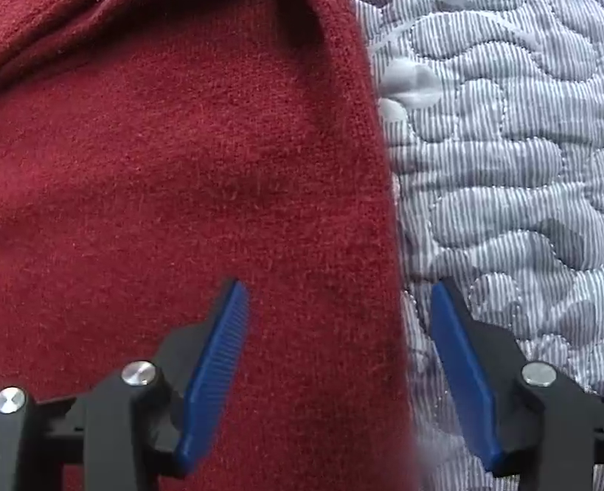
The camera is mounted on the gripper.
Find the distance between pixel <21, 69> and the camera.
approx. 7.6 in

From this vantage point, how far off is pixel <173, 362>?
approx. 3.6 in

depth of pixel <495, 302>
approx. 5.4 in

From the camera's point of view, is pixel <400, 189> more than 4 in away? (Y/N)
Y

So how far is pixel <445, 265> from pixel <173, 362>?
approx. 3.6 in

need distance pixel <400, 189> to pixel <389, 220>
approx. 0.5 in

i need the depth for pixel <250, 287>
approx. 6.3 in

